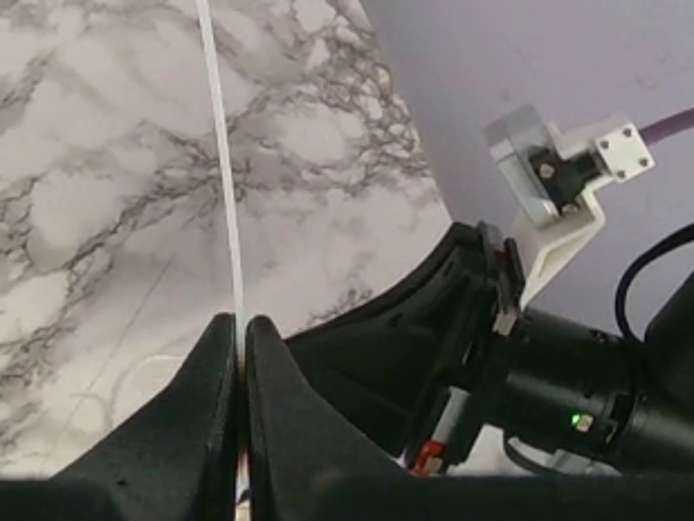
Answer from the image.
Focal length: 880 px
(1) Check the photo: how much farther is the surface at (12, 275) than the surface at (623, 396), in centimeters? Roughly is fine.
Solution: 7
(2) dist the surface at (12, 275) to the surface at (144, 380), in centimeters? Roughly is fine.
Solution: 10
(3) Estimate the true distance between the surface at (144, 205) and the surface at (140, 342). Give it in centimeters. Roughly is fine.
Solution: 9
